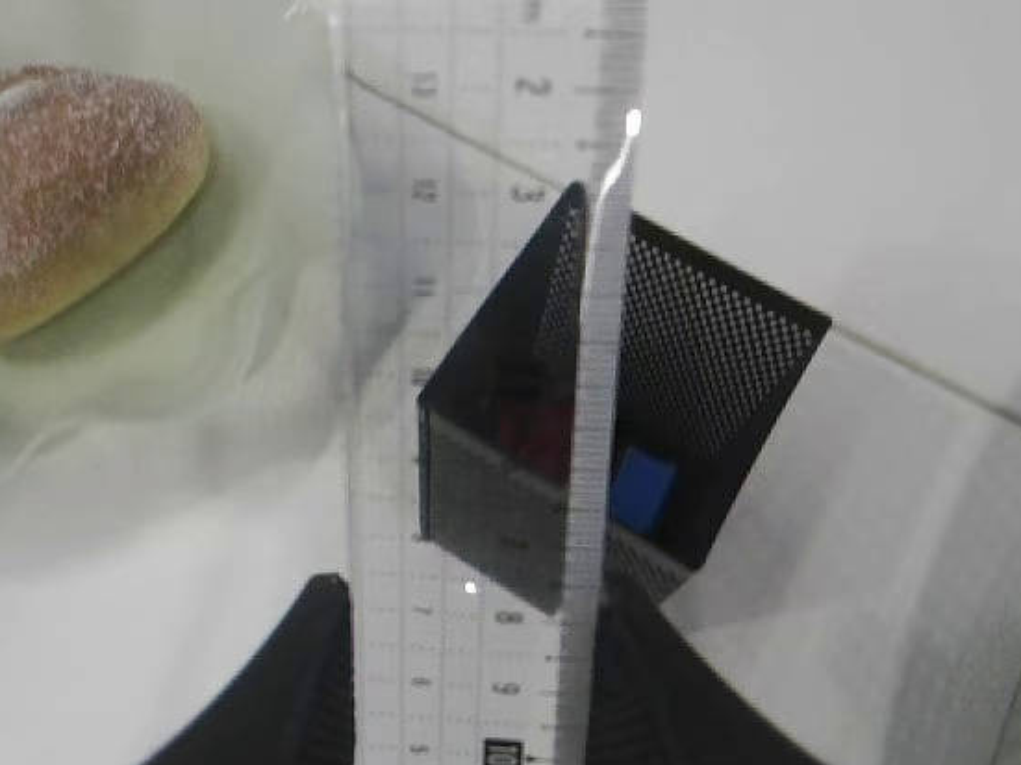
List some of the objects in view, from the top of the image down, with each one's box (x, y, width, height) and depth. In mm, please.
1. black mesh pen holder: [419, 185, 411, 426]; 250 mm
2. red object: [497, 402, 77, 81]; 103 mm
3. blue object: [610, 448, 68, 87]; 278 mm

